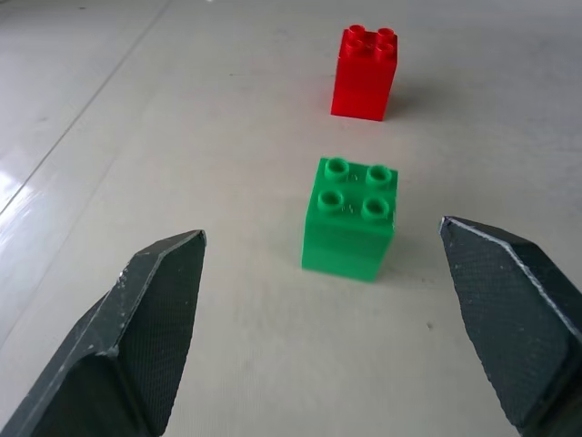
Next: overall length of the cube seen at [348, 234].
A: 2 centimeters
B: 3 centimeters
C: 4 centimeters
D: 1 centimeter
C
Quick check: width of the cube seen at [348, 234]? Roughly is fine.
3 centimeters
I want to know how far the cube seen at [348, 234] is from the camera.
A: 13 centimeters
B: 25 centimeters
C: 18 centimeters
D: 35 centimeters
A
